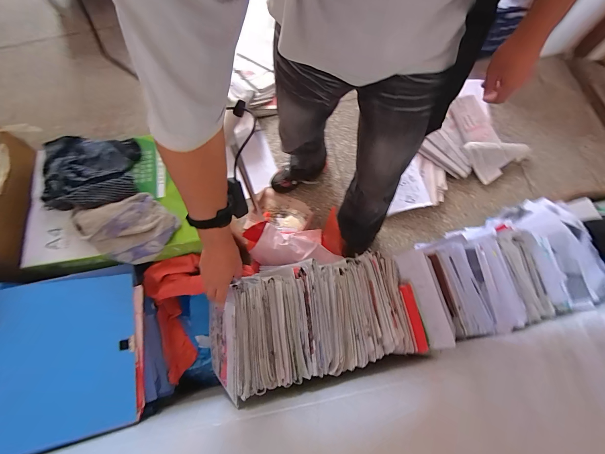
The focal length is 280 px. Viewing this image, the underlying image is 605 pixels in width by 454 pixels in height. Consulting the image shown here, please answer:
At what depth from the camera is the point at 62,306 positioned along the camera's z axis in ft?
2.186

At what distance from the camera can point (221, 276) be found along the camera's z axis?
20.61 inches

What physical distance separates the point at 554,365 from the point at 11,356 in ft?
3.914

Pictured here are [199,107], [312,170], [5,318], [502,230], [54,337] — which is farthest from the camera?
[312,170]

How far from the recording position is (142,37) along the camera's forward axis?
246 millimetres

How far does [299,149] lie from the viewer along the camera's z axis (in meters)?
0.896

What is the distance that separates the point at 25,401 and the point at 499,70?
1.138 metres

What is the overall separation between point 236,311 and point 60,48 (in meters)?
2.068

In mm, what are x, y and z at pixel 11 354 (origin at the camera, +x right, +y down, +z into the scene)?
(-609, 267, 592)

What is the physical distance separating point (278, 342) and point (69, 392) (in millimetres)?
532

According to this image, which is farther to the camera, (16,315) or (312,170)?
(312,170)

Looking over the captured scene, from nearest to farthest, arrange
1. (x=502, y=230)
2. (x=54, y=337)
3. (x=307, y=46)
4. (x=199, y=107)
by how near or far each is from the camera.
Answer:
1. (x=199, y=107)
2. (x=307, y=46)
3. (x=54, y=337)
4. (x=502, y=230)

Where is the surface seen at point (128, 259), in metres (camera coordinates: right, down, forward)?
(-0.407, 0.077, 0.661)

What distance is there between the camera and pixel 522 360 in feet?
2.105

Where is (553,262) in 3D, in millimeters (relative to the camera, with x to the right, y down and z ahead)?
(707, 100, 795)

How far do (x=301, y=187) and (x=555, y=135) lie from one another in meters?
1.203

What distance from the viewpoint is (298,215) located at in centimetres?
122.0

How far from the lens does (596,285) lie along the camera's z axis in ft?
2.611

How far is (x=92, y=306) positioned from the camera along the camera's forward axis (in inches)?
28.43

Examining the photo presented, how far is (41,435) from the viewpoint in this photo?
2.003ft

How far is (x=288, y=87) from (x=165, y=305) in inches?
25.67

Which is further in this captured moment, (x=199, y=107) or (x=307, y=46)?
(x=307, y=46)

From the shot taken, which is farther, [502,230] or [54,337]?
[502,230]
